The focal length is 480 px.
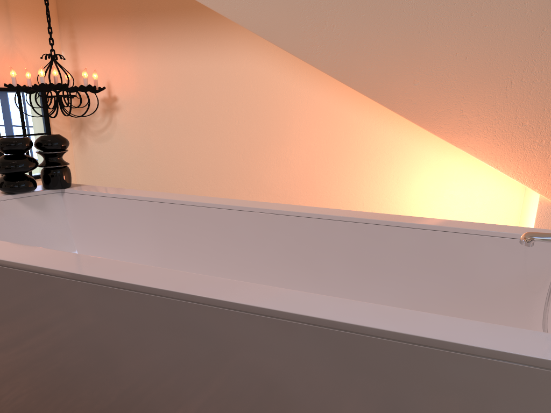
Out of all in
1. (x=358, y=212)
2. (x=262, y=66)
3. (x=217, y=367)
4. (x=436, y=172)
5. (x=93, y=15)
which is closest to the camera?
(x=217, y=367)

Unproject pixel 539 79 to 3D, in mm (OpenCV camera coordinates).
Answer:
(918, -509, 1659)

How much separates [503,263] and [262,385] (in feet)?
2.67

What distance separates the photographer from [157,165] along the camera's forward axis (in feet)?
11.5

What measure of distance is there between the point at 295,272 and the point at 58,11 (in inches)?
121

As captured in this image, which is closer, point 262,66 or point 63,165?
point 63,165

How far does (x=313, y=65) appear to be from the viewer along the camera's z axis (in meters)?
1.90

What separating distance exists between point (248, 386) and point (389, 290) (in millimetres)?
705

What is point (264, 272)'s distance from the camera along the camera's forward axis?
1609mm

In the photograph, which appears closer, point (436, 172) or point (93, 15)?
point (436, 172)

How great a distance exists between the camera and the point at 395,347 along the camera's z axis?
29.6 inches

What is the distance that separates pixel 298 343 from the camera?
816mm

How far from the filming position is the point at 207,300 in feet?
2.82

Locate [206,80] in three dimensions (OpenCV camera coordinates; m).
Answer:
(-0.46, -0.97, 3.19)

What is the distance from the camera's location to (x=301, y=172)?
3097 mm

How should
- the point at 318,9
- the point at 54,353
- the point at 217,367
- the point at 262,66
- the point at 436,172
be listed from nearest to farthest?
the point at 217,367 < the point at 54,353 < the point at 318,9 < the point at 436,172 < the point at 262,66

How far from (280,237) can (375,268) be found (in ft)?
1.04

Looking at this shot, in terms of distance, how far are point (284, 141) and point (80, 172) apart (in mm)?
1768

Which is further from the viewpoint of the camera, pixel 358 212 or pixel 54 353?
pixel 358 212

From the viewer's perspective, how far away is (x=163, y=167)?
11.5 ft

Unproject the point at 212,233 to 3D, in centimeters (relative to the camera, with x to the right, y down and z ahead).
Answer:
(-22, 3, 165)

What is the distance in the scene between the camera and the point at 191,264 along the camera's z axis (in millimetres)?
1707

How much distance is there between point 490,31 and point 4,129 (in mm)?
2995
